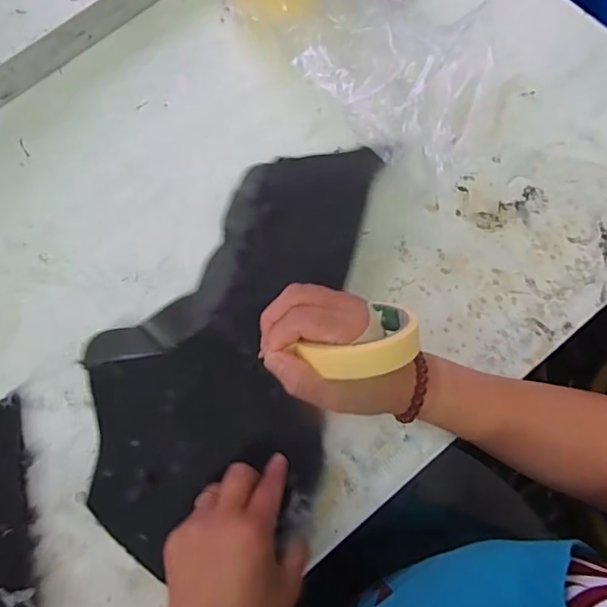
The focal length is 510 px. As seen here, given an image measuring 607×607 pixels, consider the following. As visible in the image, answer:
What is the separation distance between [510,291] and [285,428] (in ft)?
0.758

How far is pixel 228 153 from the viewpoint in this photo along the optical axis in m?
0.514

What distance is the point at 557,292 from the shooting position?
0.455 meters

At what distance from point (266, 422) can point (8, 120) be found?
414 millimetres

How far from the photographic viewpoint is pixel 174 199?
1.649 feet

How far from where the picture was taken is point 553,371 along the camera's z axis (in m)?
1.116

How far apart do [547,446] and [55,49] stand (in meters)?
0.588

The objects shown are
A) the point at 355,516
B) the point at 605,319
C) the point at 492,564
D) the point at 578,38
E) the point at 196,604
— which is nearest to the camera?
the point at 492,564

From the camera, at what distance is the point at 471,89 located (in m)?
0.471

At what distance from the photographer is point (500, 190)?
0.482 metres

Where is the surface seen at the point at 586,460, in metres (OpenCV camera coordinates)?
(0.194, 0.108, 0.358)

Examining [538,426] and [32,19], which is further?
[32,19]

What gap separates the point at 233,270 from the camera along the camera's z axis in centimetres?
46.3

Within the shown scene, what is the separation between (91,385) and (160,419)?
6.5 cm

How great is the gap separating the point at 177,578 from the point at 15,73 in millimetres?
501

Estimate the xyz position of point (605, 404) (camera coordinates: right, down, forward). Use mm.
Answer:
(216, 72, 372)

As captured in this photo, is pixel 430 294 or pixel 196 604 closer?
pixel 196 604

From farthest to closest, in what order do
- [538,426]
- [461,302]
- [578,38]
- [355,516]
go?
[578,38] > [461,302] > [355,516] > [538,426]

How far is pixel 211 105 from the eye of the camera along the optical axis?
0.526 m

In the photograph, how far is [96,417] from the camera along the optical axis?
1.420 feet

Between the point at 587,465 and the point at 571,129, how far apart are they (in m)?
0.318

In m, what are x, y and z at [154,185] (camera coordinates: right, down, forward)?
(-0.149, -0.118, 0.506)

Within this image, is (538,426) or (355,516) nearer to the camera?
(538,426)
